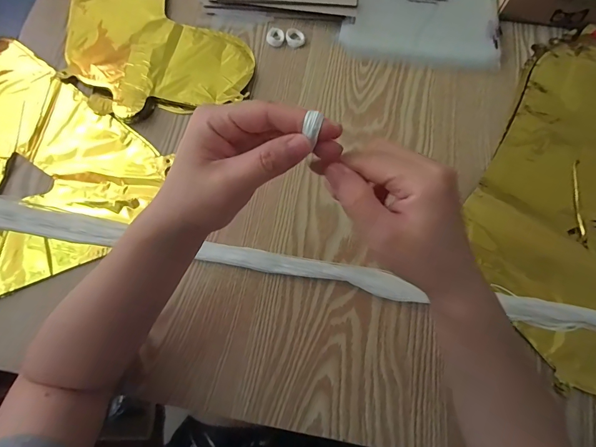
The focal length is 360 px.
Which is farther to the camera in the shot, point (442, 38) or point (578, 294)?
point (442, 38)

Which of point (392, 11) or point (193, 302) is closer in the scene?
point (193, 302)

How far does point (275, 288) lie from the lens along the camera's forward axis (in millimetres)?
390

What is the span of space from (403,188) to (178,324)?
28.9cm

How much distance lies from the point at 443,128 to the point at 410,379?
0.295 m

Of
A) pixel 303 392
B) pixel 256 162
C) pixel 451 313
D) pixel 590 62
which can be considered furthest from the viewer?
pixel 590 62

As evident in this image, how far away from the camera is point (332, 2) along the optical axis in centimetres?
48.7

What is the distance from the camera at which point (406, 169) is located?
0.636 feet

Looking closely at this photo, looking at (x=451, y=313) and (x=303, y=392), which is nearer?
(x=451, y=313)

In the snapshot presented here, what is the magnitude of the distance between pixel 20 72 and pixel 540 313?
69.4cm

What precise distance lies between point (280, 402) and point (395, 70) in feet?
1.377

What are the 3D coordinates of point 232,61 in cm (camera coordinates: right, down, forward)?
(-8.7, -21.6, 46.5)

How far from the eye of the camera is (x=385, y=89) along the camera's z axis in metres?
0.458

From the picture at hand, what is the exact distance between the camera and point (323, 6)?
48.7cm

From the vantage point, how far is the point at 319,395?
14.28 inches

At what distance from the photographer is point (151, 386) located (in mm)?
364

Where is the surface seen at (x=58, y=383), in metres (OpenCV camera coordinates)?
(-0.186, 0.124, 0.287)

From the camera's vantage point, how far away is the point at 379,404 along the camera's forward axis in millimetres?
359

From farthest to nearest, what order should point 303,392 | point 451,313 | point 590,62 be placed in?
1. point 590,62
2. point 303,392
3. point 451,313

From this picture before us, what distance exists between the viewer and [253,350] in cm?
37.3

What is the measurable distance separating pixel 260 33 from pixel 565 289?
19.01 inches

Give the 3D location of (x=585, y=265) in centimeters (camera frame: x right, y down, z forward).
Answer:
(31.1, 4.5, 38.7)

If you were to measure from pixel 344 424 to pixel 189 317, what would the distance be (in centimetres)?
18.7
